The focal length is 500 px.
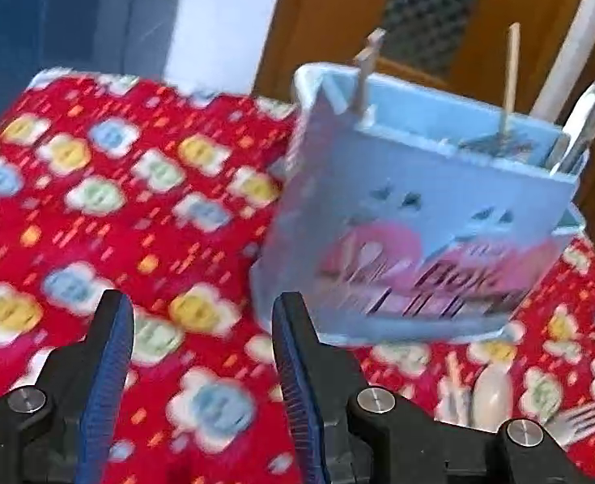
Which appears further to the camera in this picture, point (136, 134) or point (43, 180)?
point (136, 134)

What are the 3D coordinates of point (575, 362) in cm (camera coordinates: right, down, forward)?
(21.1, 9.5, 32.7)

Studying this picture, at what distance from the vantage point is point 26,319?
0.229m

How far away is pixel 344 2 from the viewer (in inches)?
51.99

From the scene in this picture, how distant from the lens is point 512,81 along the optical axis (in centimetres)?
27.3

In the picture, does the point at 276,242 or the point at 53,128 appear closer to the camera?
the point at 276,242

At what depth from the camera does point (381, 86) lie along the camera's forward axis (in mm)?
258

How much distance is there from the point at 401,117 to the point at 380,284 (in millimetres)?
93

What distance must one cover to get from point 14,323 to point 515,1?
4.889 ft

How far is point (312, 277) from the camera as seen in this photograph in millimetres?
264

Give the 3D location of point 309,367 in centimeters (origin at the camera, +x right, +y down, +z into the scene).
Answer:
(0.3, 2.4, 9.4)

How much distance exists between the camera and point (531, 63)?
1359 millimetres

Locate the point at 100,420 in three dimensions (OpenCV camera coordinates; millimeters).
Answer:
(-34, 33, 82)

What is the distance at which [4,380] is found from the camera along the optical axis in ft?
0.662

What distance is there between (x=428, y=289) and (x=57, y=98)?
1.115 ft

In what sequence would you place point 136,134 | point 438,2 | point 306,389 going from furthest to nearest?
point 438,2 > point 136,134 > point 306,389

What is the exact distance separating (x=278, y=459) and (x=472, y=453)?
168 mm

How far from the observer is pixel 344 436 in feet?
0.258

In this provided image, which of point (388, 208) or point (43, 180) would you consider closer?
point (388, 208)

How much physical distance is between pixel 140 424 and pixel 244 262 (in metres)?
0.141

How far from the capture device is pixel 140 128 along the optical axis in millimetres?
387

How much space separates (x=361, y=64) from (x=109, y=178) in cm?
22.6

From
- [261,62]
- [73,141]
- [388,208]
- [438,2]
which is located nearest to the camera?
[388,208]
